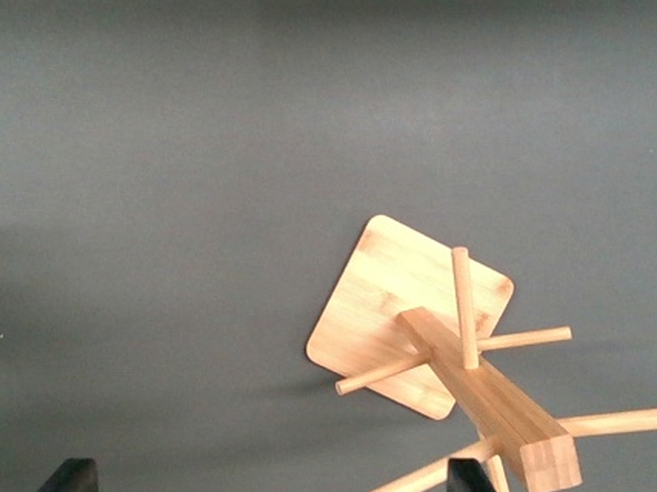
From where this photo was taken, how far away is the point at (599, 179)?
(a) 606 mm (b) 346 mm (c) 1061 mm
a
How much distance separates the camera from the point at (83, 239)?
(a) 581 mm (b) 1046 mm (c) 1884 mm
a
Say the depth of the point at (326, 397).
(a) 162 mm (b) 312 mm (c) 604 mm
c
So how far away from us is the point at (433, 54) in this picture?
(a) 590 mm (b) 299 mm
a
